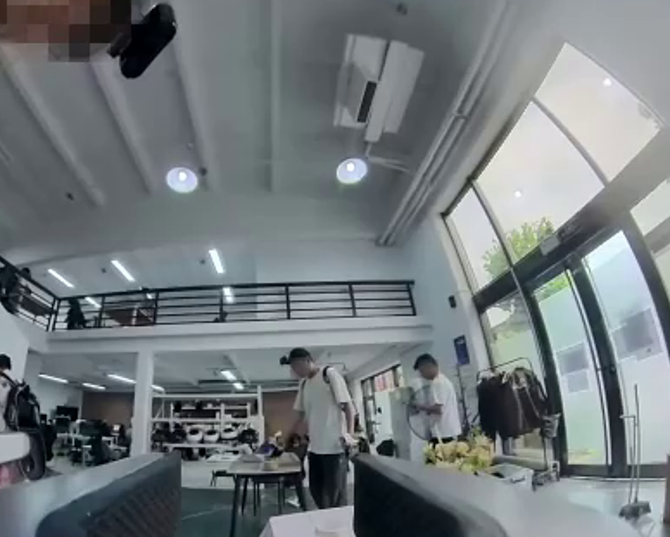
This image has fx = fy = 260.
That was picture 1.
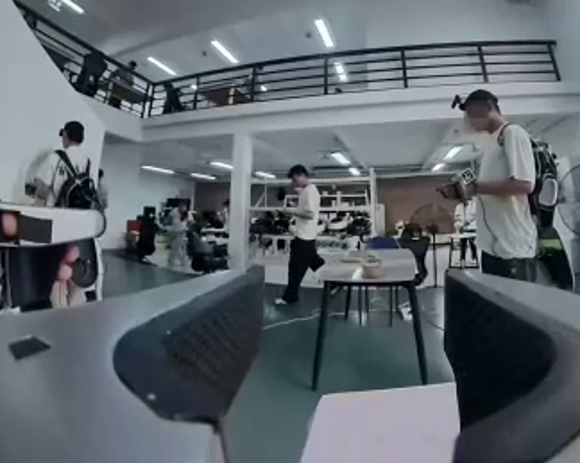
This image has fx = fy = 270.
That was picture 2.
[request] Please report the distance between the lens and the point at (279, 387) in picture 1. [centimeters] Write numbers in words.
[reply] seven hundred ten centimetres
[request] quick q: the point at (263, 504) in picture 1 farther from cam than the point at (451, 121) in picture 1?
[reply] no
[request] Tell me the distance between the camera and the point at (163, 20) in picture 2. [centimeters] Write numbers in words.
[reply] four hundred seventy-one centimetres
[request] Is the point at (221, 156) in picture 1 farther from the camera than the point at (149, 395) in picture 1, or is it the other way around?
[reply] the point at (221, 156) in picture 1
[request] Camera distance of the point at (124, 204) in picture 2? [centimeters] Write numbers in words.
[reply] five hundred seventy-seven centimetres
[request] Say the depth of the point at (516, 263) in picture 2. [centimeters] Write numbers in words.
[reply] one hundred eleven centimetres
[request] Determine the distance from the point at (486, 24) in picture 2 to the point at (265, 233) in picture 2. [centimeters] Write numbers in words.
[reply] four hundred eighty-four centimetres
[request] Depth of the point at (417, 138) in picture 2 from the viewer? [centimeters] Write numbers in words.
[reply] four hundred four centimetres
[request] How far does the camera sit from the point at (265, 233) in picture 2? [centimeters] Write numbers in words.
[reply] four hundred four centimetres
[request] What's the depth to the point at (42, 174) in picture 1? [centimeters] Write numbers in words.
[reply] three hundred fifty centimetres
